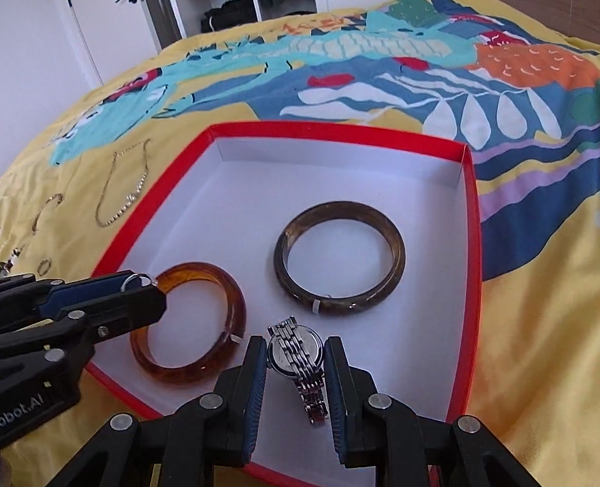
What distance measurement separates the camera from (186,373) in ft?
0.439

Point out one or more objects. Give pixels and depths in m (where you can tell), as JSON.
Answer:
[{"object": "silver watch", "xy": [295, 355], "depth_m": 0.110}, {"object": "amber bangle", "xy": [189, 321]}, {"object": "bedspread", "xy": [552, 374]}, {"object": "necklace", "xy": [122, 192]}, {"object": "brown bangle", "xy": [338, 256]}, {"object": "silver ring", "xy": [138, 280]}]

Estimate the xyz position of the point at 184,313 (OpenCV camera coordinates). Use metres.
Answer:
(-0.069, 0.041, 0.165)

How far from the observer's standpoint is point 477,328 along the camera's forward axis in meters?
0.098

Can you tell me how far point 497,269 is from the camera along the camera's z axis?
5.70 inches

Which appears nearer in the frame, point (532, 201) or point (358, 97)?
point (532, 201)

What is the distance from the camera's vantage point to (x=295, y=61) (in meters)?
0.429

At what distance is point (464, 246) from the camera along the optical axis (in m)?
0.148

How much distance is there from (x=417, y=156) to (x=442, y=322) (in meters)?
0.114

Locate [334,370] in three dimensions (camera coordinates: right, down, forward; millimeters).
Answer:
(12, 42, 93)

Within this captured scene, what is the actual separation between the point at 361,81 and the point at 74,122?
750 millimetres

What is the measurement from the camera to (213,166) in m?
0.244

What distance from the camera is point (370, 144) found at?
0.647 feet

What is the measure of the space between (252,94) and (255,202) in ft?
0.722

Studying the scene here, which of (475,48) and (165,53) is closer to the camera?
(475,48)

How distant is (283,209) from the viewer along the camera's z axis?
0.669 feet

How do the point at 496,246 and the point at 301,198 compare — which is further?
the point at 301,198

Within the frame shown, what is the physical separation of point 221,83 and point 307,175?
0.307 meters
